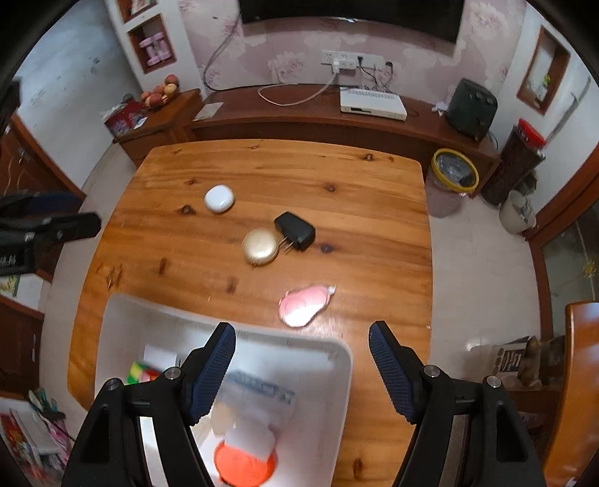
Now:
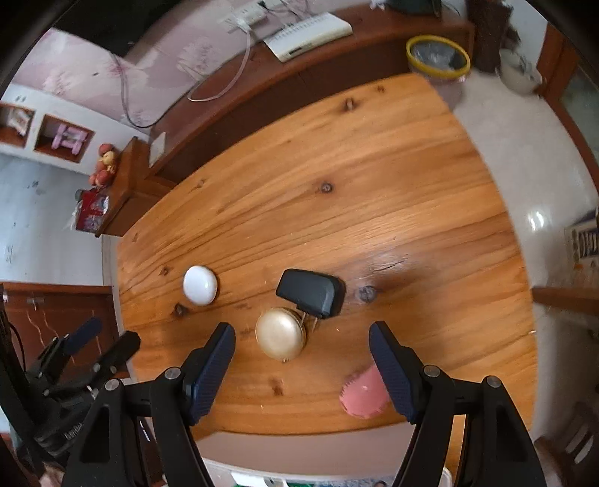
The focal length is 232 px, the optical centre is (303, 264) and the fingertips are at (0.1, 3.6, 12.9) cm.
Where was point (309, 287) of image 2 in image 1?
[295, 225]
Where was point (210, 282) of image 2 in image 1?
[229, 200]
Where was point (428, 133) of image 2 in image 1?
[404, 192]
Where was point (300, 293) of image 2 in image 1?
[289, 226]
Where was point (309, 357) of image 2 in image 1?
[268, 271]
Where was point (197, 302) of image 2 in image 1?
[210, 207]
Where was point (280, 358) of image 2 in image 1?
[253, 260]
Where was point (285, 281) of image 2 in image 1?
[282, 217]
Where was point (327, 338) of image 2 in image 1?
[287, 263]
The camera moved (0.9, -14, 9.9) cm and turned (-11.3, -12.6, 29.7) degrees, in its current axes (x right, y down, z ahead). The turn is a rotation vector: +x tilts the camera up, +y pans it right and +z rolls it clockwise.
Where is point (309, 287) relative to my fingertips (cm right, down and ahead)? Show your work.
Same point in image 1: (295, 225)
Lens distortion: small
Corrected for the turn = (295, 225) rotated by (11.3, 12.6, -29.7) degrees = (313, 174)
Shift in y = 174 - 287 = -113 px
Pixels from centre = 174 - 264 = -90 px
Depth = (focal length · move down - pixels from centre · move ahead) / shift = (232 · (-14) - (-90) · 9.9) / (-113) = (-3248 - (-891)) / (-113) = -2357 / (-113) = 20.9 cm
Right of the camera = (x - centre x) · depth / focal length = (309 - 303) · 20.9 / 232 = 0.5 cm
Down from the camera = (y - centre y) · depth / focal length = (287 - 264) · 20.9 / 232 = 2.1 cm
From the fingertips = (right, down, depth) - fingertips = (0.5, 2.1, 20.9) - (0.1, 3.6, 12.9) = (0.4, -1.5, 8.0) cm
Would the fingertips close on that exact spot? no
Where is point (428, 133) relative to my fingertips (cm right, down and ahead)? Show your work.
Same point in image 1: (404, 192)
Lens distortion: too large to triangulate
Depth by eye ≈ 18.7 cm
Right of the camera ≈ 13.1 cm
Down from the camera ≈ -13.7 cm
From the fingertips = (right, down, depth) - fingertips = (13.1, -13.7, 18.7) - (0.1, 3.6, 12.9) = (13.0, -17.3, 5.8) cm
Would the fingertips close on that exact spot? no
